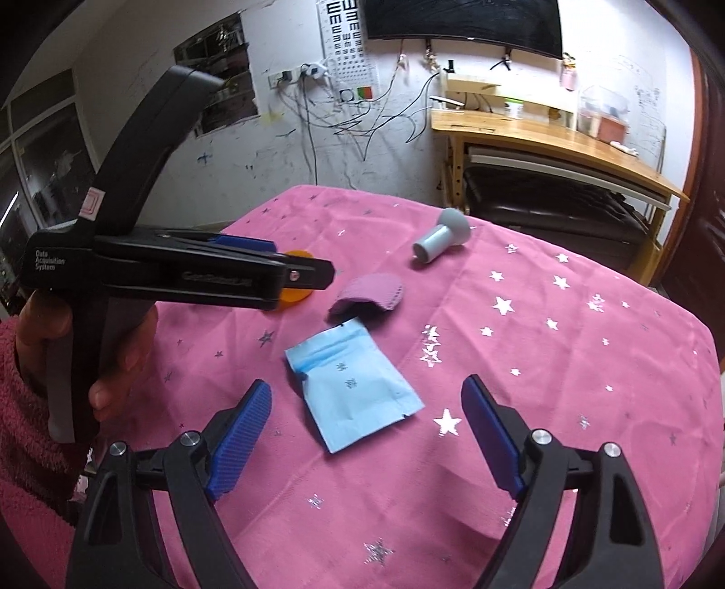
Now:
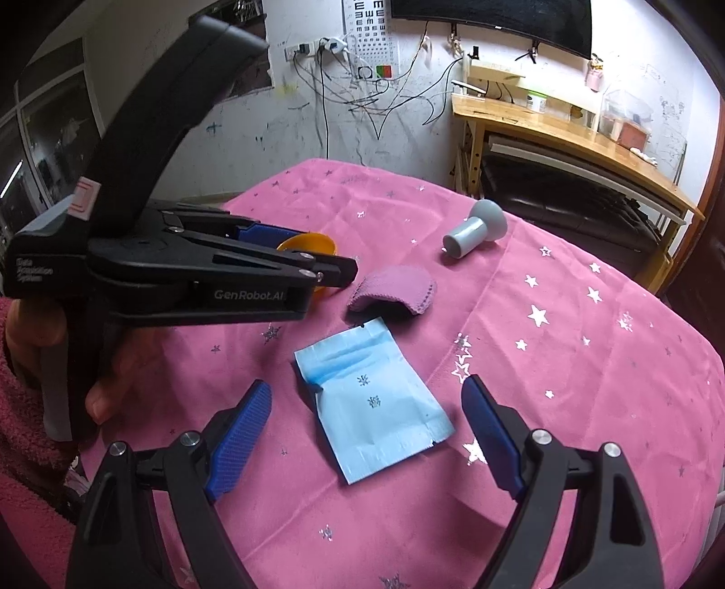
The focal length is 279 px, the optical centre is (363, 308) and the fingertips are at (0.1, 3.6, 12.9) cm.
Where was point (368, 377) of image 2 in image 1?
[345, 364]
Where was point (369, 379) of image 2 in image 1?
[346, 365]
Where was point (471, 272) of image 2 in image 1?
[439, 273]
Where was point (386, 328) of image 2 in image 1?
[362, 326]
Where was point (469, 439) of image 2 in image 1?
[439, 414]
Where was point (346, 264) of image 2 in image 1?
[322, 265]
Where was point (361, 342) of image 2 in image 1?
[341, 338]
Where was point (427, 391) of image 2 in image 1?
[398, 373]
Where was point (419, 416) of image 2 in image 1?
[390, 393]
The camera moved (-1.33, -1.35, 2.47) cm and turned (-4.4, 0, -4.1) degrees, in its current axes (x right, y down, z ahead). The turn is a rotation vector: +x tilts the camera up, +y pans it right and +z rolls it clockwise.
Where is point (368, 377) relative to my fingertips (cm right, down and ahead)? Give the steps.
Match in image 1: (345, 364)
Lens distortion: small
Corrected for the turn = (345, 364) rotated by (4.4, 0, 4.1) degrees = (342, 341)
Shift in y = 341 − 377 = -36 px
Pixels from centre = 341 − 308 = 33 px
Depth = (focal length × move down − pixels from centre × move ahead) ÷ shift = (279 × (-1.35) − 33 × 2.47) ÷ (-36) = (-376.65 − 81.51) ÷ (-36) = -458.16 ÷ (-36) = 12.7 cm
Right of the camera = (x − centre x) × depth ÷ focal length = (368 − 363) × 12.7 ÷ 279 = 0.2 cm
Down from the camera = (y − centre y) × depth ÷ focal length = (377 − 308) × 12.7 ÷ 279 = 3.1 cm
Offset = (right, down, depth) − fingertips = (0.2, 3.1, 12.7) − (0.1, 3.6, 12.9) = (0.1, -0.5, -0.2) cm
Would the fingertips close on that exact spot? yes
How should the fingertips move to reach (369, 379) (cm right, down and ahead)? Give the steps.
Match in image 1: (346, 365)
Lens distortion: small
Corrected for the turn = (346, 365) rotated by (4.4, 0, 4.1) degrees = (343, 342)
Shift in y = 342 − 379 = -37 px
Pixels from centre = 342 − 308 = 34 px
Depth = (focal length × move down − pixels from centre × move ahead) ÷ shift = (279 × (-1.35) − 34 × 2.47) ÷ (-37) = (-376.65 − 83.98) ÷ (-37) = -460.63 ÷ (-37) = 12.4 cm
Right of the camera = (x − centre x) × depth ÷ focal length = (369 − 363) × 12.4 ÷ 279 = 0.3 cm
Down from the camera = (y − centre y) × depth ÷ focal length = (379 − 308) × 12.4 ÷ 279 = 3.2 cm
Offset = (right, down, depth) − fingertips = (0.3, 3.2, 12.4) − (0.1, 3.6, 12.9) = (0.2, -0.4, -0.5) cm
Would the fingertips close on that exact spot? yes
